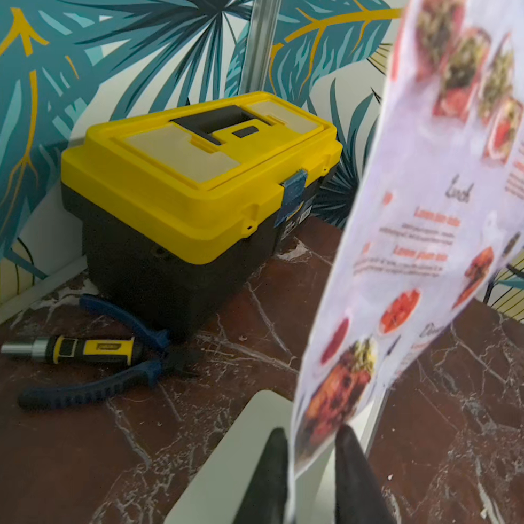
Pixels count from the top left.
To reach the screwdriver at (76,348) from the image centre, should the gripper move away from or towards the image's right edge?
away from

After a left-right mirror of this image, would the screwdriver at (76,348) sit in the left or right half?
right

